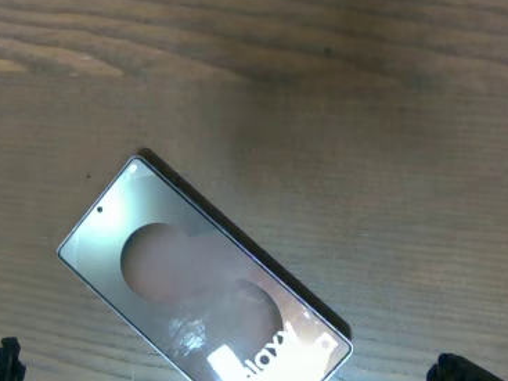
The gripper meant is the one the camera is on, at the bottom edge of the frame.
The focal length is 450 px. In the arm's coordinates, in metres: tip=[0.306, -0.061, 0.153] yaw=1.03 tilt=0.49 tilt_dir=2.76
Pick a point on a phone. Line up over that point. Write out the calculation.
Phone: pixel (230, 323)
Going straight down, the gripper lands at: (260, 289)
Offset right in the picture ≈ -0.016 m
Offset up in the picture ≈ -0.019 m
Picture right, in the arm's axes = (cos(yaw), sin(yaw)) = (cos(1.03), sin(1.03)) = (0.515, 0.857)
Picture up, in the arm's axes = (-sin(yaw), cos(yaw)) = (-0.857, 0.515)
Move = offset right * picture right + offset up * picture up = -0.016 * (0.515, 0.857) + (-0.019) * (-0.857, 0.515) = (0.008, -0.023) m
Goal = tip + move = (0.306, -0.061) + (0.008, -0.023) = (0.314, -0.084) m
Distance to move = sqrt(0.008^2 + (-0.023)^2) = 0.024 m
Lined up already (within 0.02 m)? 0.024 >= 0.02, so no
